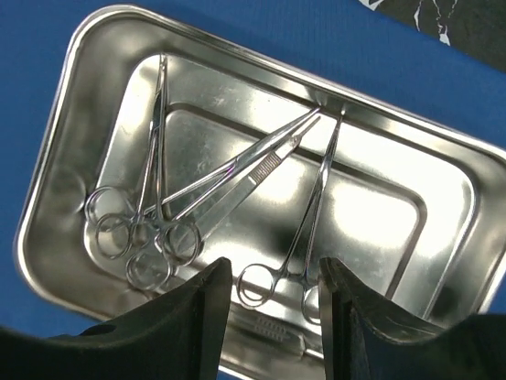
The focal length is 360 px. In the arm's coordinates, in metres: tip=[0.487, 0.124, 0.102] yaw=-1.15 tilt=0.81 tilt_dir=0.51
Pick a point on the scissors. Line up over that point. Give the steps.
Scissors: at (281, 274)
Where the gripper would land: (288, 241)
Gap right in the picture ≈ -0.005 m
Gap up in the picture ≈ -0.021 m
Picture right, in the arm's axes = (cos(yaw), sin(yaw)) = (cos(-1.15), sin(-1.15)) = (0.408, -0.913)
Picture up, in the arm's axes = (-sin(yaw), cos(yaw)) = (0.913, 0.408)
Move = gap right × picture right + gap up × picture up = -0.005 × (0.408, -0.913) + (-0.021) × (0.913, 0.408) = (-0.021, -0.004) m
New position = tip + move = (0.487, 0.124) + (-0.021, -0.004) = (0.466, 0.120) m
Distance to move = √((-0.021)² + (-0.004)²) = 0.021 m
Lined up before the move (within 0.02 m)? 0.021 ≥ 0.02, so no
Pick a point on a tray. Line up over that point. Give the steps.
Tray: at (427, 211)
Where the gripper would land: (288, 241)
Gap right in the picture ≈ 0.084 m
Gap up in the picture ≈ 0.019 m
Picture right, in the arm's axes = (cos(yaw), sin(yaw)) = (cos(-1.15), sin(-1.15)) = (0.408, -0.913)
Picture up, in the arm's axes = (-sin(yaw), cos(yaw)) = (0.913, 0.408)
Move = gap right × picture right + gap up × picture up = 0.084 × (0.408, -0.913) + 0.019 × (0.913, 0.408) = (0.052, -0.069) m
New position = tip + move = (0.487, 0.124) + (0.052, -0.069) = (0.539, 0.055) m
Distance to move = √(0.052² + (-0.069)²) = 0.086 m
Lined up before the move (within 0.02 m)? 0.086 ≥ 0.02, so no
